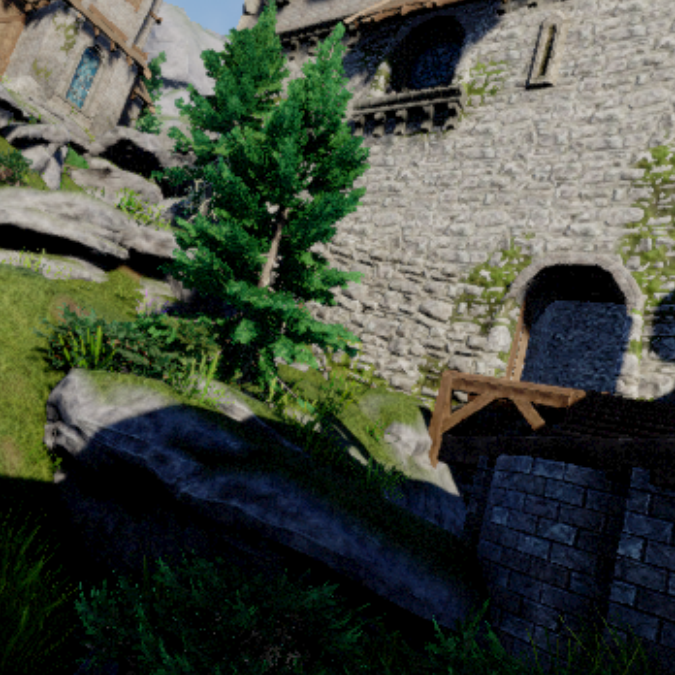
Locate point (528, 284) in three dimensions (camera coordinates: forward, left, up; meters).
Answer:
(17.70, -5.19, 1.48)

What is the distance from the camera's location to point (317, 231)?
37.2 feet

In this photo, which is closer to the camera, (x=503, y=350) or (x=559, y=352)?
(x=503, y=350)

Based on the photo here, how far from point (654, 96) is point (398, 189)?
753 cm

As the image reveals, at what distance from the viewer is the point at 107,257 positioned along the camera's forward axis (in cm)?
1526

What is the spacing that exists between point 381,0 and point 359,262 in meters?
11.3

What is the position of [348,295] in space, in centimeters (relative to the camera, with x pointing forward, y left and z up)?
(1978, -26, 133)

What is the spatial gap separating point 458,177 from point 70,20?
27.1 meters

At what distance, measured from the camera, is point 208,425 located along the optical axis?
7.47 meters

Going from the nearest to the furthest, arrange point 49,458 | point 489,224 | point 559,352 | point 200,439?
point 200,439
point 49,458
point 489,224
point 559,352

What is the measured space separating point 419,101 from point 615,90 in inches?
235

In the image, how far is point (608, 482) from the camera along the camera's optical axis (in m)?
6.00

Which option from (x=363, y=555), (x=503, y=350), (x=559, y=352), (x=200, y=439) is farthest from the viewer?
(x=559, y=352)

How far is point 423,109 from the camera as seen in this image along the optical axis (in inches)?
830

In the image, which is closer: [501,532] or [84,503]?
[501,532]

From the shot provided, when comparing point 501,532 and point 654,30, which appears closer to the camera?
point 501,532

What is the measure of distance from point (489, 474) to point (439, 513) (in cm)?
523

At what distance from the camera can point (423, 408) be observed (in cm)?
1589

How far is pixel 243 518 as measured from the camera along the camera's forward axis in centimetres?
656

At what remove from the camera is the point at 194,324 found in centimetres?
1105

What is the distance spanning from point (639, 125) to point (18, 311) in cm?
1634

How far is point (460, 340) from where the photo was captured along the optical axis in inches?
697

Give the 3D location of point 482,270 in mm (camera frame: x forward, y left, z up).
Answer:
(18452, -4103, 1951)
